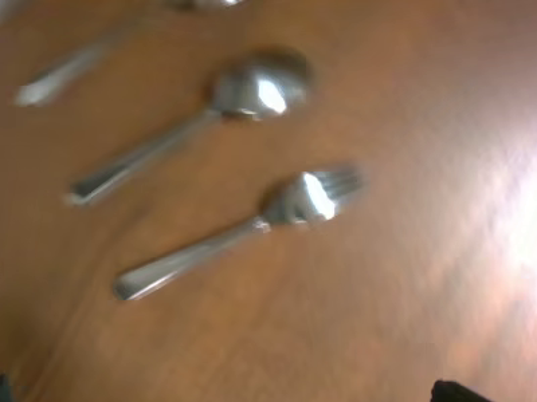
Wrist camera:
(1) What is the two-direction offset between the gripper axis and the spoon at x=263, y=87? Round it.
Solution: Needs 3 cm right and 4 cm up to point at the spoon at x=263, y=87.
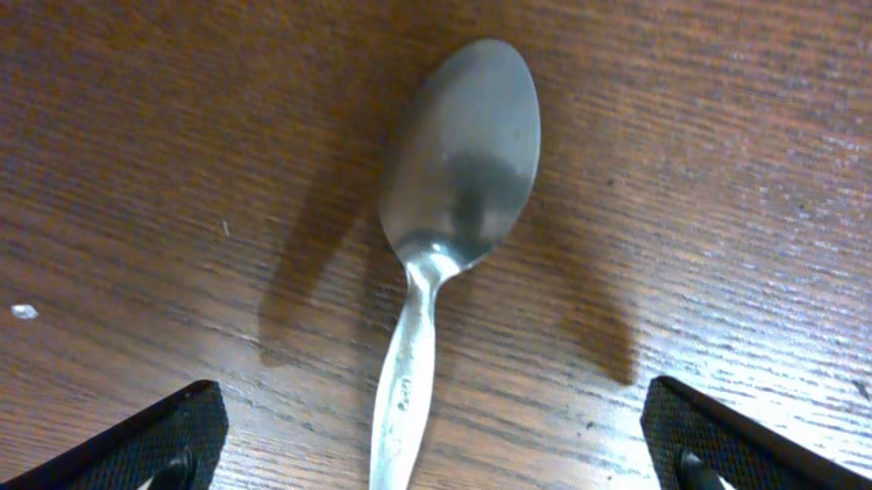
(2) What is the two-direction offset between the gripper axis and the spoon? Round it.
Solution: Needs 1 cm right and 5 cm up to point at the spoon.
